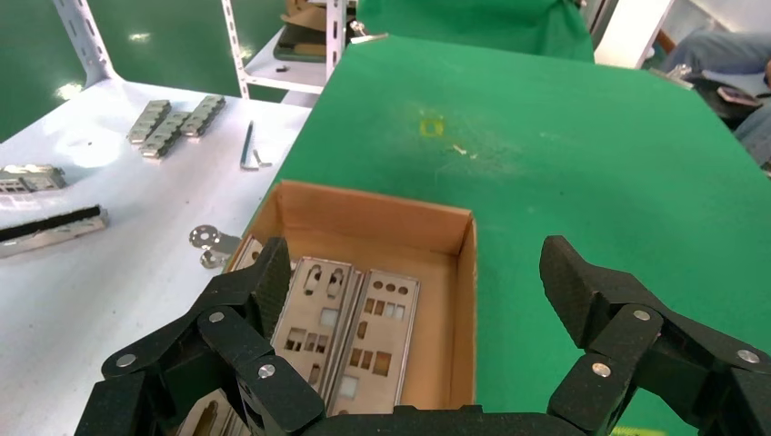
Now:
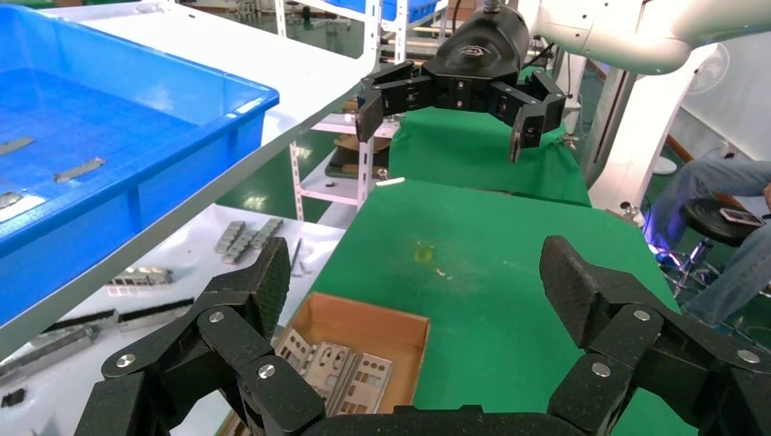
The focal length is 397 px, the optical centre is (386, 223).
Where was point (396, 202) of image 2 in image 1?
[382, 62]
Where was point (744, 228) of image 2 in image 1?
[741, 108]
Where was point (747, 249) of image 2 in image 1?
[748, 129]
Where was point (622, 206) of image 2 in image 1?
hidden
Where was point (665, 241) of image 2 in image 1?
hidden
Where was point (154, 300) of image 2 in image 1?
[39, 212]
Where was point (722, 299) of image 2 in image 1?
hidden
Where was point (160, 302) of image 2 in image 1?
[49, 213]
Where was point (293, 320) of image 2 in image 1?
[252, 225]
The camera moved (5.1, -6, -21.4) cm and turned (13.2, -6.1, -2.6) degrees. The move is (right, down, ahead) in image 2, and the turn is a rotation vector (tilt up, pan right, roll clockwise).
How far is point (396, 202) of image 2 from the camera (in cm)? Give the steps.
Same point in image 1: (382, 62)
Lens distortion: small
With the camera's turn undone = (382, 62) rotated by (-13.2, 6.1, 2.6) degrees = (428, 161)
Disparity in y = 161 - 202 = -41 px
Pixels from centre = 161 - 223 = -62 px
Depth = (focal length * move down - pixels from centre * move ahead) / disparity = (397 * (-6) - (-62) * (-21.4)) / (-41) = (-2382 - 1326.8) / (-41) = -3708.8 / (-41) = 90.5 cm
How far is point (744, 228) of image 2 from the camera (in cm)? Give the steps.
Same point in image 1: (741, 108)
Lens distortion: small
With the camera's turn undone = (741, 108) rotated by (-13.2, 6.1, 2.6) degrees = (813, 214)
Disparity in x = 813 - 744 = 69 px
Pixels from centre = 813 - 386 = 427 px
Depth = (focal length * move right - pixels from centre * move ahead) / disparity = (397 * 5.1 - 427 * (-21.4)) / 69 = (2024.7 - (-9137.8)) / 69 = 11162.5 / 69 = 161.8 cm
